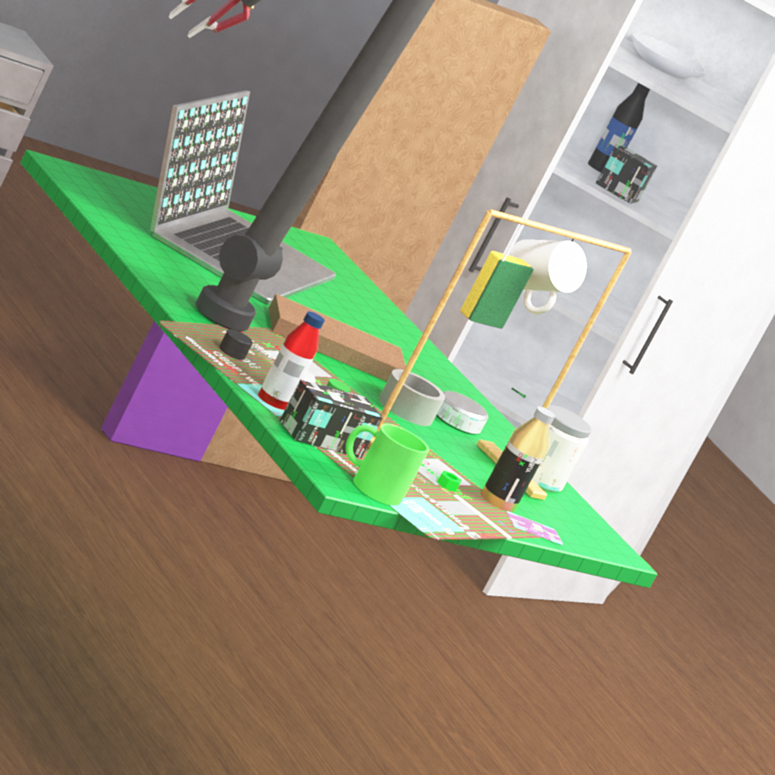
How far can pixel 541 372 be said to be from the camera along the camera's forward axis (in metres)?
7.310

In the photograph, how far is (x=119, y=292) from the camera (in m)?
7.392

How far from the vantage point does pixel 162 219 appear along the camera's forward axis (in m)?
5.498

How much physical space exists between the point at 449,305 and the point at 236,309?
161.7 centimetres

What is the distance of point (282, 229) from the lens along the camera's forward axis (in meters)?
5.187

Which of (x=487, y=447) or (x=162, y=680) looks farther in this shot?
(x=162, y=680)

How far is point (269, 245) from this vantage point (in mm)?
5196

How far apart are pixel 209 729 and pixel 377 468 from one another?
888mm

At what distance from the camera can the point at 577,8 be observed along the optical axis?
262.20 inches

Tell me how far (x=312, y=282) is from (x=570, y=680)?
1263 millimetres

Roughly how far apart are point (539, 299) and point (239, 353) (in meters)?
1.933

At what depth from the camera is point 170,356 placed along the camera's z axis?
6.486 meters

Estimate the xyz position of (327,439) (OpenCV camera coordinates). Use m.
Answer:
(-0.089, 0.077, 4.918)

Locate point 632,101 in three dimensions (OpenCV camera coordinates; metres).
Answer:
(0.517, -0.604, 7.012)

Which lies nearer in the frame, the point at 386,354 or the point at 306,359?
the point at 306,359

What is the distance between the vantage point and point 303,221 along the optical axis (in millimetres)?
6477
